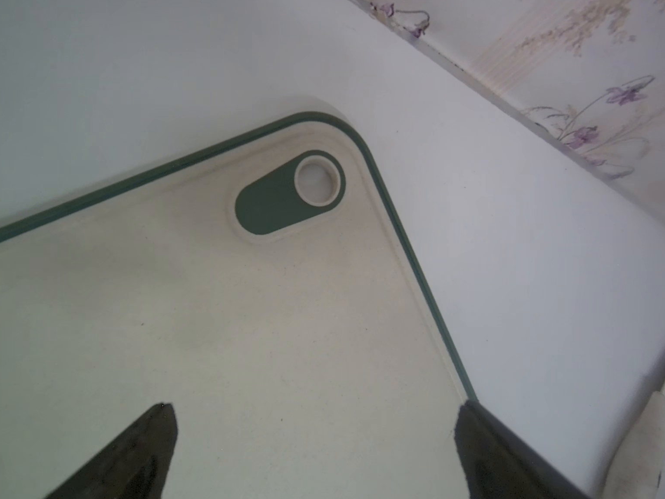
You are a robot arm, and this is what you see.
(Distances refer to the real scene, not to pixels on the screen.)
Between the point at (47, 435) and the point at (438, 312), the distance is 21cm.
The nearer to the camera, of the point at (488, 249) and the point at (196, 102), is the point at (196, 102).
Between the point at (47, 435) and the point at (438, 312), the nearer to the camera turns out to be the point at (47, 435).
Relative to the camera, the point at (154, 444) sits at a depth of 8cm.
From where the picture was taken, the point at (214, 497) is about 14cm away.
